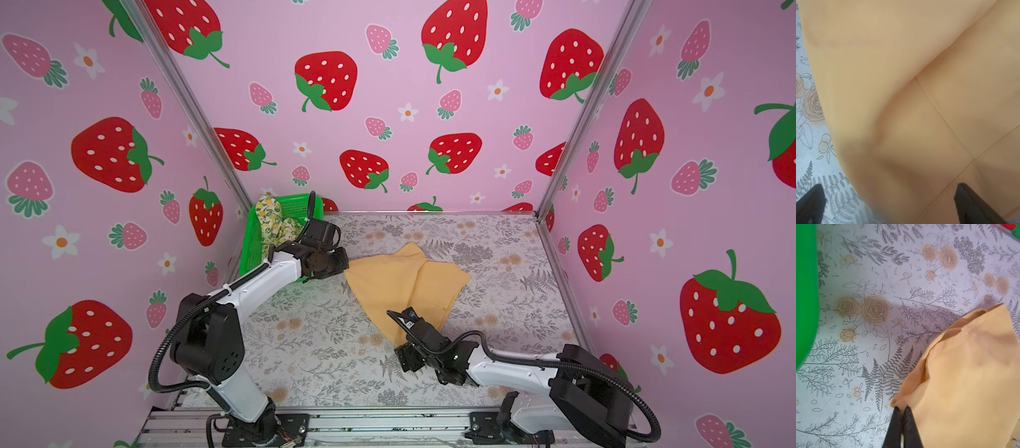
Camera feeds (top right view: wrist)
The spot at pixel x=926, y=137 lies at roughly 145 millimeters from the camera.
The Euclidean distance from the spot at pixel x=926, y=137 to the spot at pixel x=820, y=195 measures 90 millimeters.
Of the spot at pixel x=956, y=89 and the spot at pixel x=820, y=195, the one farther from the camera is the spot at pixel x=956, y=89.
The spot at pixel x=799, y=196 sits 139 millimeters from the camera.
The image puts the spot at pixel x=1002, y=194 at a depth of 137 millimeters.
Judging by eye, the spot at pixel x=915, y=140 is 144 millimeters from the camera.
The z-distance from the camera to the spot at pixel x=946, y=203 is 136 millimeters.
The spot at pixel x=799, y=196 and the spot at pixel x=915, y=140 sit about 119 millimeters from each other.
